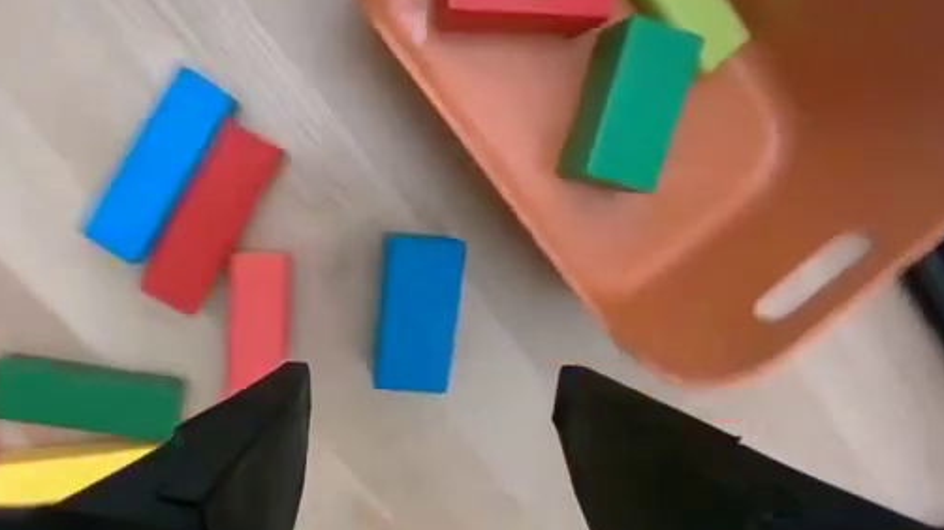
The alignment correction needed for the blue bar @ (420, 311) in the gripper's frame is 0.4 cm to the right and 3.8 cm down.
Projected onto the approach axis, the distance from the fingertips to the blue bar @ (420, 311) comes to 12.0 cm.
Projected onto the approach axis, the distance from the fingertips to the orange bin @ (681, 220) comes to 16.1 cm.
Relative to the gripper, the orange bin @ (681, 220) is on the right.
